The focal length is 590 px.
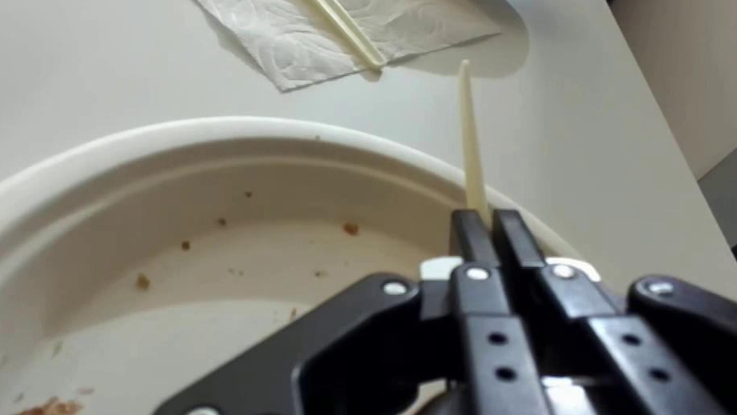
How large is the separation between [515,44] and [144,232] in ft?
0.87

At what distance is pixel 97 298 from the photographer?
14.8 cm

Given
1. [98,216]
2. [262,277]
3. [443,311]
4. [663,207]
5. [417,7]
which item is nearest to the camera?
[443,311]

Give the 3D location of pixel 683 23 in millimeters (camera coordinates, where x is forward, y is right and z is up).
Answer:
(905, 493, 289)

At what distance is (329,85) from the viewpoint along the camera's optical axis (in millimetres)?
247

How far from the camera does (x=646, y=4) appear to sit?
3.332 feet

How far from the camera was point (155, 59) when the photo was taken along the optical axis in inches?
8.36

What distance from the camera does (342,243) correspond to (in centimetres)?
19.2

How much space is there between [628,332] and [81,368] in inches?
4.58

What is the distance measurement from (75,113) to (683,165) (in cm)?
31.1

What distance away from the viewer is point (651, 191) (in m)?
0.30

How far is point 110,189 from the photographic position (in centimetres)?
15.1

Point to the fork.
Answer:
(470, 138)

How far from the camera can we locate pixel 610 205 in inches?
10.77

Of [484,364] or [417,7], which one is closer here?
[484,364]

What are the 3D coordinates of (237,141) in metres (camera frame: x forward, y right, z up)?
(0.172, -0.038, 0.020)

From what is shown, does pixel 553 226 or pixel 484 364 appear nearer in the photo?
pixel 484 364

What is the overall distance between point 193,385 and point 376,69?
0.654ft
